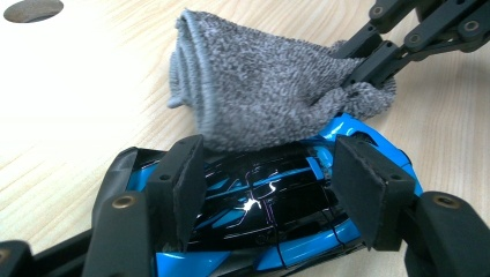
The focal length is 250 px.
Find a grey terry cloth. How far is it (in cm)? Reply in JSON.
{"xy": [255, 80], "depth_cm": 11.0}
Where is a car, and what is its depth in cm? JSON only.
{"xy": [274, 226], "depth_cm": 8.5}
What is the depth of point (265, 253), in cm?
8.3
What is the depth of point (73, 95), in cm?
17.4
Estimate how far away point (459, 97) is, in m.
0.191
